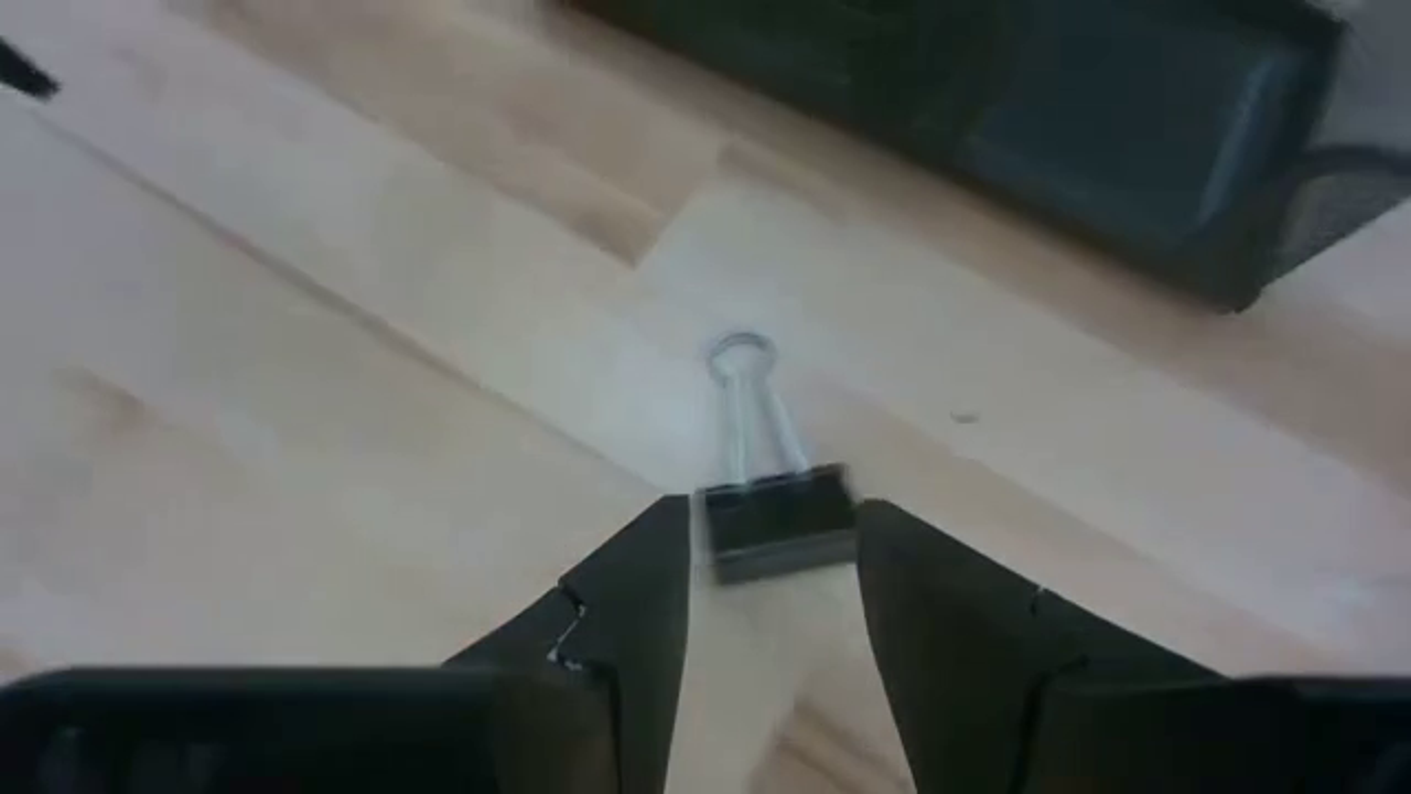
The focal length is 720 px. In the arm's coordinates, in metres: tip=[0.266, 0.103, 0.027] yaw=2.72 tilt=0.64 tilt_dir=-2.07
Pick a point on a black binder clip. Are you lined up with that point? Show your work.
Black binder clip: pixel (774, 523)
Spot straight below the gripper: (750, 545)
Gap right in the picture ≈ 0.005 m
Gap up in the picture ≈ 0.004 m
Picture right, in the arm's axes = (cos(yaw), sin(yaw)) = (cos(2.72), sin(2.72)) = (-0.912, 0.409)
Picture up, in the arm's axes = (-sin(yaw), cos(yaw)) = (-0.409, -0.912)
Move = gap right · picture right + gap up · picture up = 0.005 · (-0.912, 0.409) + 0.004 · (-0.409, -0.912) = (-0.006, -0.002) m
Target = tip + move = (0.266, 0.103) + (-0.006, -0.002) = (0.260, 0.101) m
Length of the move = √((-0.006)² + (-0.002)²) = 0.006 m
Lined up (within 0.02 m)? 0.006 < 0.02, so yes
